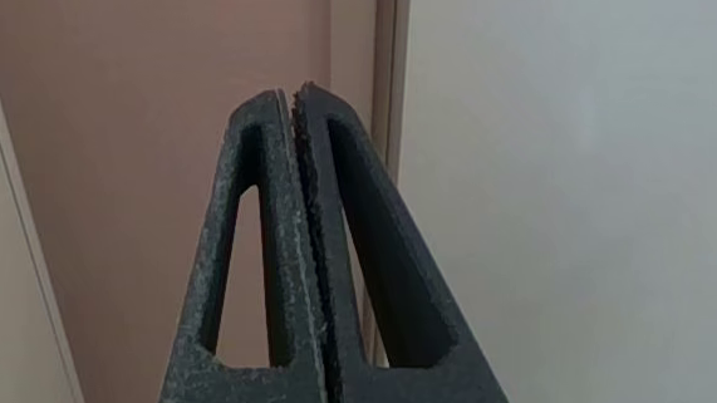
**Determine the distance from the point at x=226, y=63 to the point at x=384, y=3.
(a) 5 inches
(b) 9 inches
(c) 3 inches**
(a)

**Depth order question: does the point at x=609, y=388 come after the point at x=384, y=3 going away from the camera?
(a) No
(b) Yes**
(b)

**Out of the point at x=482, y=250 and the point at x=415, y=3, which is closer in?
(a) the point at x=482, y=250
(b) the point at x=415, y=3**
(b)

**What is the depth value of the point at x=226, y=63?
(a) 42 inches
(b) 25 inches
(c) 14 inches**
(b)

